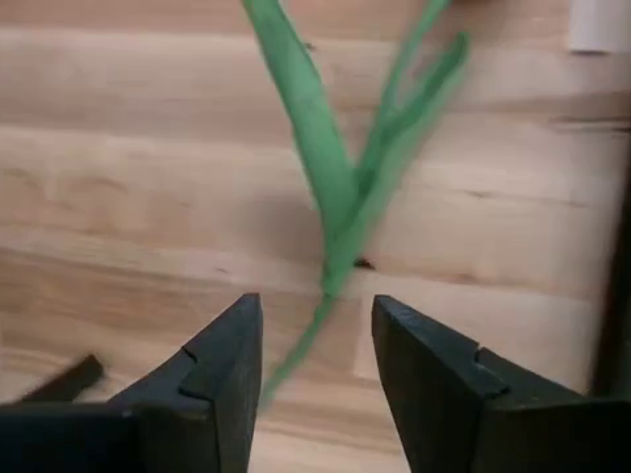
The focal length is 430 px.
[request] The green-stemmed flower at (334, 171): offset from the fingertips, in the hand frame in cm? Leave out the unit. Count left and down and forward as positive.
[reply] -1.0, -2.0, 7.3
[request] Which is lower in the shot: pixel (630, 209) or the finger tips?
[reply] the finger tips
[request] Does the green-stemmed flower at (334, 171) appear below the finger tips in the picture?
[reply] no
